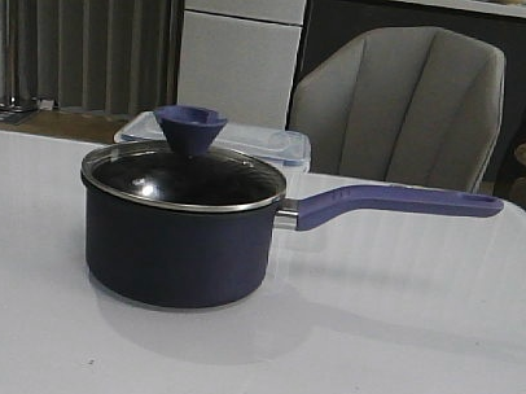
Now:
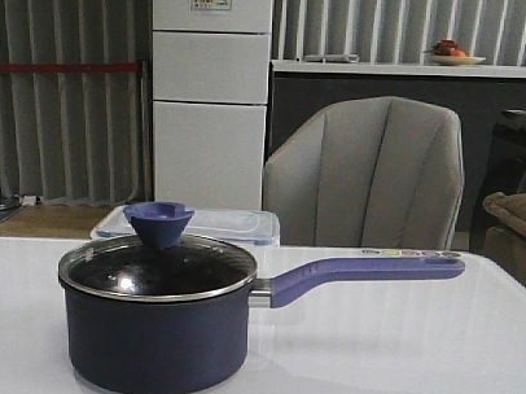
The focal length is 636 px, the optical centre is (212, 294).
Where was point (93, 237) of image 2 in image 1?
[117, 141]
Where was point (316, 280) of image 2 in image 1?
[347, 206]
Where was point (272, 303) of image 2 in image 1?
[298, 225]
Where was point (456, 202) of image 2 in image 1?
[490, 147]
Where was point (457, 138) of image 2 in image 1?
[500, 78]
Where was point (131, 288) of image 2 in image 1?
[156, 193]
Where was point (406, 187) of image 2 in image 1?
[439, 125]
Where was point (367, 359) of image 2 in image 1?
[386, 293]
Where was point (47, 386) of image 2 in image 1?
[61, 286]
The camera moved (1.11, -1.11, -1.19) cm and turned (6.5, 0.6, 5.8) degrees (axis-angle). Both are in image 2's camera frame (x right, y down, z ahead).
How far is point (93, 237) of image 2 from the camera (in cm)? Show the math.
Same point in image 1: (117, 141)
Lens distortion: small
With the camera's turn undone = (117, 141) rotated by (-6.5, -0.6, -5.8) degrees = (101, 226)
Shift in y = 226 - 237 = -11 px
Pixels from centre = 226 - 294 = -68 px
Depth = (focal length · move down - pixels from centre · move ahead) / shift = (636 · (-1.11) - (-68) · (-1.19)) / (-11) = (-705.96 - 80.92) / (-11) = -786.88 / (-11) = 71.5 cm
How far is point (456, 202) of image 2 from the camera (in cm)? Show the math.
Same point in image 1: (490, 147)
Lens distortion: small
With the camera's turn undone = (490, 147) rotated by (-6.5, -0.6, -5.8) degrees = (464, 196)
Shift in x = 464 - 456 = 8 px, too small to triangulate
Estimated depth ≈ 146.0 cm
